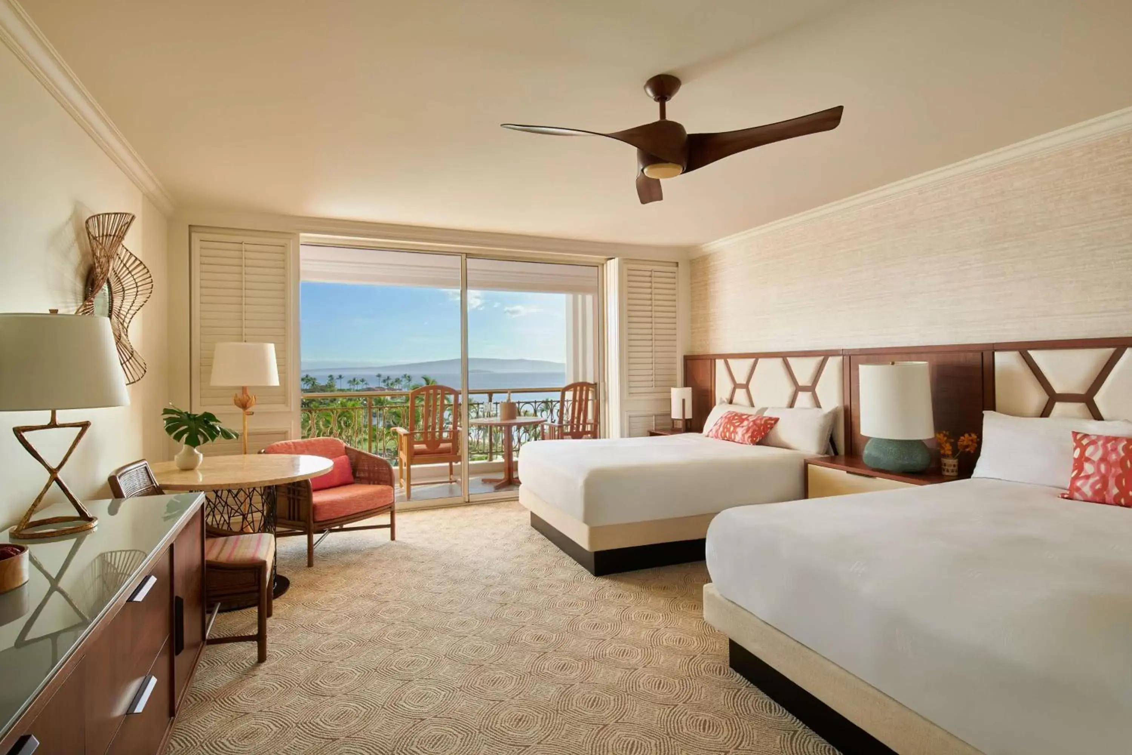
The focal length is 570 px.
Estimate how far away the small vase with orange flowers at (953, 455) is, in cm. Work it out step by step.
Edge pixels: (947, 431), (947, 477)
Physical span ~ 26.8 cm
Apparent span = 477 - 431 = 46 px
Depth = focal length * physical span / apparent span = 570 * 26.8 / 46 = 332.1 cm
